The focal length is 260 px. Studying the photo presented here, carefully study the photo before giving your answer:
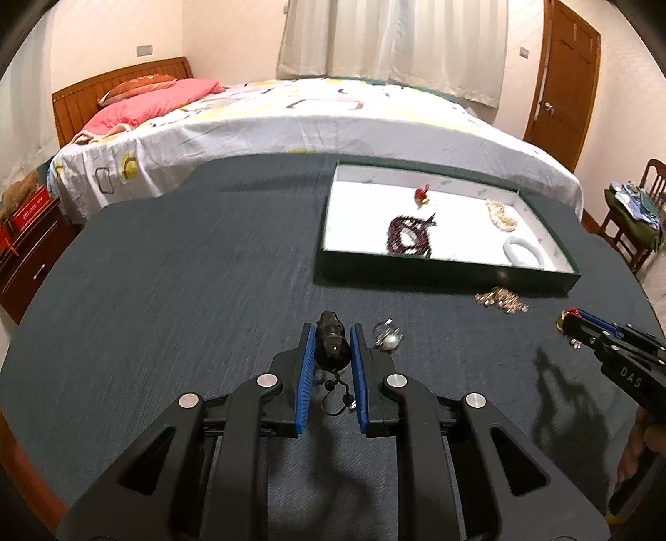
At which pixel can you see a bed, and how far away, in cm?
(312, 117), 50.1 cm

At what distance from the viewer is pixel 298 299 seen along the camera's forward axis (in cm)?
22.2

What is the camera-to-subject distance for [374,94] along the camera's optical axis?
0.904 metres

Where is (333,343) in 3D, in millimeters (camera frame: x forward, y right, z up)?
(110, 0, -33)

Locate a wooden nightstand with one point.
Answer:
[24, 250]

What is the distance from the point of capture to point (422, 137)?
49.1 cm

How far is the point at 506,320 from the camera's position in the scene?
20.8 cm

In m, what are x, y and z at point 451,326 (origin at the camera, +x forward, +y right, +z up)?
(0.205, 0.104, -0.051)

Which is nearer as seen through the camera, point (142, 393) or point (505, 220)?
point (142, 393)

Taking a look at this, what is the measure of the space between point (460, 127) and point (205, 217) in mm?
598

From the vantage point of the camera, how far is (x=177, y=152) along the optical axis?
54.0 cm

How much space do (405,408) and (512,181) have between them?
663 mm

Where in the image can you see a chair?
(626, 220)

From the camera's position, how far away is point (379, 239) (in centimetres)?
28.3

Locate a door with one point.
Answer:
(561,75)

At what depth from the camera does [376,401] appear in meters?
0.069

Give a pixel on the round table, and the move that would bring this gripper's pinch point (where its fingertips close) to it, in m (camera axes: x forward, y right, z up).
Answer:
[167, 269], offset (0.110, -0.182, 0.034)

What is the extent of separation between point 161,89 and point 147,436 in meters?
1.556

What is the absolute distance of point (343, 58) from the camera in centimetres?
131.3

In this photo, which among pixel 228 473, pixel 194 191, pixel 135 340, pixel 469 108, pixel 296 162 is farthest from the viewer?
pixel 469 108

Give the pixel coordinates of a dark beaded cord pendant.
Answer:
[331,348]

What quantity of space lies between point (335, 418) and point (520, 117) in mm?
2440

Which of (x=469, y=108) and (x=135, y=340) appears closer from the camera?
(x=135, y=340)
